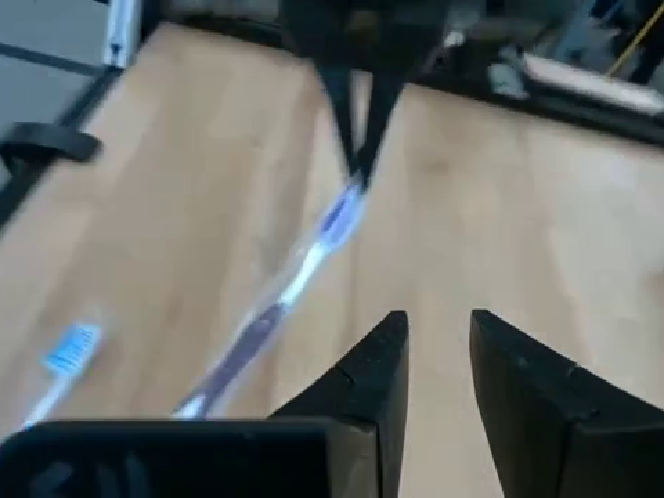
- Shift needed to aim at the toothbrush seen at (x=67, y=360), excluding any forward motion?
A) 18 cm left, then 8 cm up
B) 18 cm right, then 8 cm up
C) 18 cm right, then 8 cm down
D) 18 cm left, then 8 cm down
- D
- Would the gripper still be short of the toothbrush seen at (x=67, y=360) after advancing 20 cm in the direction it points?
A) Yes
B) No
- B
